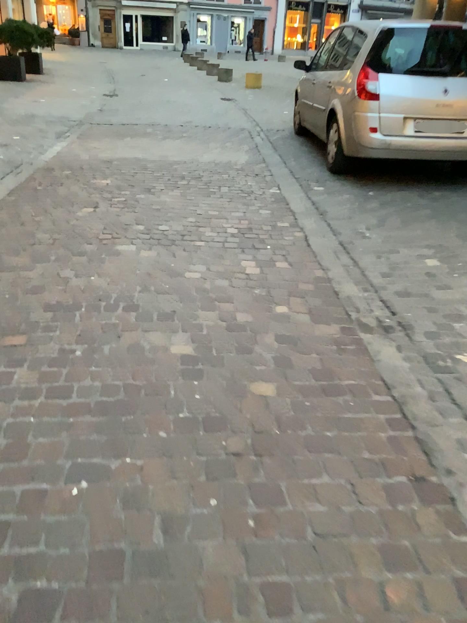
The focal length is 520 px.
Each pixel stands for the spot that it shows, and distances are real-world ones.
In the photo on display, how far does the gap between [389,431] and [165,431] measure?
0.84 metres

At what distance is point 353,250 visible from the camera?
3.68 meters

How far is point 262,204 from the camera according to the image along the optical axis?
4.59 metres

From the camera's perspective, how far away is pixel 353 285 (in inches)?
124

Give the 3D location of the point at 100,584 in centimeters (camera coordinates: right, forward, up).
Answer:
(-35, 135, -73)

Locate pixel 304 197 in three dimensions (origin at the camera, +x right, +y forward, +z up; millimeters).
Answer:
(669, 4852, 1006)

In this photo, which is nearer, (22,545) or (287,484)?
(22,545)

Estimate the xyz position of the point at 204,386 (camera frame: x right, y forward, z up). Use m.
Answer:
(-0.12, 2.15, -0.34)

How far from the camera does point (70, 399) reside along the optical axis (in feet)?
6.72

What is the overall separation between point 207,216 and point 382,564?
3.19 metres

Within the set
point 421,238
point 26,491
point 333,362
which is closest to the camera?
point 26,491

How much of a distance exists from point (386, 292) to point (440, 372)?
2.72ft

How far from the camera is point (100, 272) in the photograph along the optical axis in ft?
10.4

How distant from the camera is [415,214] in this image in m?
4.48

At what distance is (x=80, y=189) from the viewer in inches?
191

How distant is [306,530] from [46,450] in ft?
2.99

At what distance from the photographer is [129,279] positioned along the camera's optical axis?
10.1 feet

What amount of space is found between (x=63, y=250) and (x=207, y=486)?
2314 mm

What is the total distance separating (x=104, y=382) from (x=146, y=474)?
22.6 inches

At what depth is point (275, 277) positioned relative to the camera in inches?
126

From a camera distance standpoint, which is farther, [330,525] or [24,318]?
[24,318]

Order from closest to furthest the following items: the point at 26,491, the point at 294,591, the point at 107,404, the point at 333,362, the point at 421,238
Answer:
the point at 294,591 → the point at 26,491 → the point at 107,404 → the point at 333,362 → the point at 421,238

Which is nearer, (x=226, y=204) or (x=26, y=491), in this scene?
(x=26, y=491)
